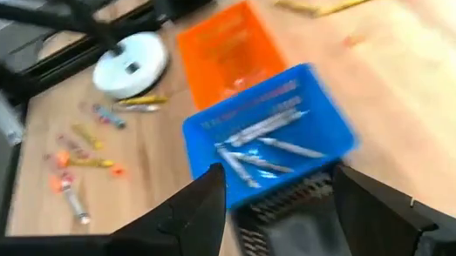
Scanning sideways across the image, starting from which edge, right or left, would the blue basket seen at column 320, row 132 turn up sooner?
Right
To move the blue basket seen at column 320, row 132 to the centre of the picture, should it be slid right or left?
Left
